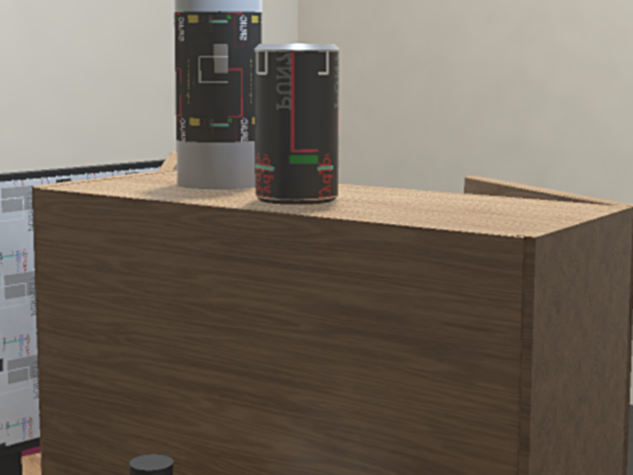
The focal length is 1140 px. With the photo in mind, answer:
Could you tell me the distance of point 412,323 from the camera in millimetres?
777

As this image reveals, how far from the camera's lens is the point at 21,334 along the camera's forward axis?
1.283 m

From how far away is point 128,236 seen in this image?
0.920 metres

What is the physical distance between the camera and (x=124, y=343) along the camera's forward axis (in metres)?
0.939

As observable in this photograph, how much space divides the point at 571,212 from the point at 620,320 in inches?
3.77

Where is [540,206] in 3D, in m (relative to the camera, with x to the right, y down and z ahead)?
(0.169, -0.024, 0.867)

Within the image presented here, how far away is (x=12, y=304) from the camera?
1270 mm

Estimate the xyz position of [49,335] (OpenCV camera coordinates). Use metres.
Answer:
(-0.234, 0.086, 0.991)

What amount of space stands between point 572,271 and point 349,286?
0.152 m

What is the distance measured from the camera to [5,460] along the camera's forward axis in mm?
1299

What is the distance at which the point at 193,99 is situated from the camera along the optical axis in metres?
0.959

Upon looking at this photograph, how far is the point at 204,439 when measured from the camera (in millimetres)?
901

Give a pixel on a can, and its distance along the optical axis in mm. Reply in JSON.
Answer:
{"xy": [296, 123], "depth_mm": 856}
